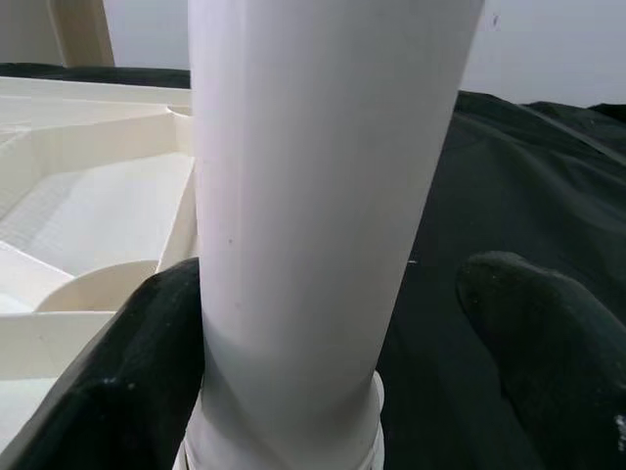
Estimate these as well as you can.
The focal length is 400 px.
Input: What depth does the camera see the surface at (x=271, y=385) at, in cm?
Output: 7
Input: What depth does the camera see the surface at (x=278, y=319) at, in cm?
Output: 6
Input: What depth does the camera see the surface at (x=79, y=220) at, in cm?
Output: 22
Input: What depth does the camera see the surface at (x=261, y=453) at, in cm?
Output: 8
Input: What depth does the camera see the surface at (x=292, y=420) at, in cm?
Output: 7
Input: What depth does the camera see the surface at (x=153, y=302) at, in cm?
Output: 7
